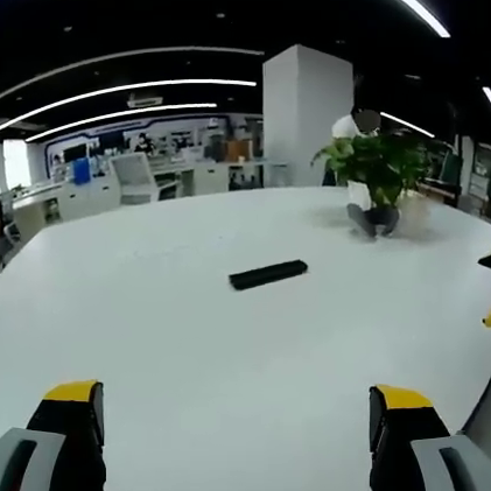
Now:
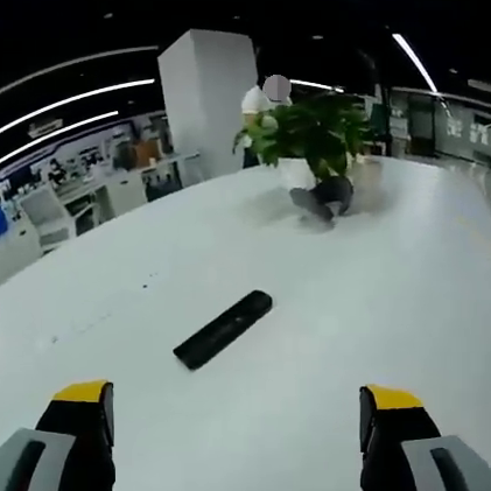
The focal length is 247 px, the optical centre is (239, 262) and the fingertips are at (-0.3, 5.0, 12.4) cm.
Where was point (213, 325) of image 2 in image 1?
[260, 270]
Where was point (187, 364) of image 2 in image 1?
[235, 285]
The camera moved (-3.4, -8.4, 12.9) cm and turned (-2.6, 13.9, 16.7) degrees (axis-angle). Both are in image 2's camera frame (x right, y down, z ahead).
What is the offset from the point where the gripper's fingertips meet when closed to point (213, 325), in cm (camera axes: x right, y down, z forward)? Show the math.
Match in image 1: (260, 270)
Lens distortion: small
Corrected for the turn = (260, 270) rotated by (2.6, -13.9, -16.7) degrees = (200, 261)
Disparity in y = 261 - 325 = -64 px
Pixels from centre = 261 - 262 = -1 px
Depth = (focal length × move down - pixels from centre × move ahead) / disparity = (247 × (-8.4) - (-1) × 12.9) / (-64) = (-2074.8 - (-12.9)) / (-64) = -2061.9 / (-64) = 32.2 cm
Right of the camera ≈ -3.5 cm
Down from the camera ≈ 8.4 cm
Offset = (right, down, depth) - fingertips = (-3.5, 8.4, 32.2) - (-0.3, 5.0, 12.4) = (-3.2, 3.4, 19.8) cm
Between the fingers? no
